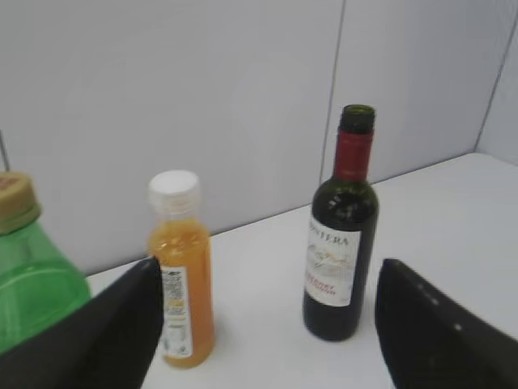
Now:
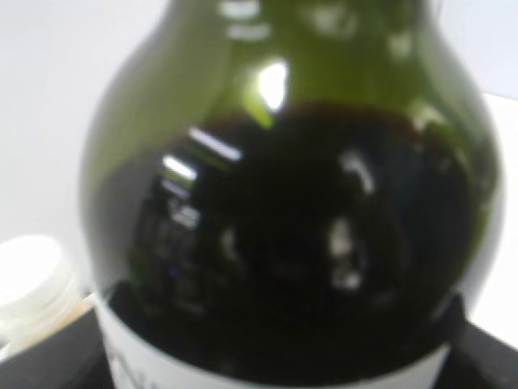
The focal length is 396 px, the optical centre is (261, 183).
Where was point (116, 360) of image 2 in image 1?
on the gripper
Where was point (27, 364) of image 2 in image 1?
on the gripper
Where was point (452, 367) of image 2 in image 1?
on the gripper
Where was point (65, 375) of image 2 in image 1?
on the gripper
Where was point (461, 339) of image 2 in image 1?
on the gripper
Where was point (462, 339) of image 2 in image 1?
on the gripper
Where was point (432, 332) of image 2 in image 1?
on the gripper
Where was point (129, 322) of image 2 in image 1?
on the gripper
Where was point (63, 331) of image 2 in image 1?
on the gripper
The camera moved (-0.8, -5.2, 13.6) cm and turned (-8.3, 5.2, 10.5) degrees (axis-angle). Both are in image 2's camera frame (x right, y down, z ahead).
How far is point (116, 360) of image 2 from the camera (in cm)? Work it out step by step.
In image 1: it moves with the camera, so can't triangulate
Depth by eye ≈ 7.7 cm
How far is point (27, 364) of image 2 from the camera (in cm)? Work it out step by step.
In image 1: it moves with the camera, so can't triangulate
Depth by eye ≈ 6.7 cm
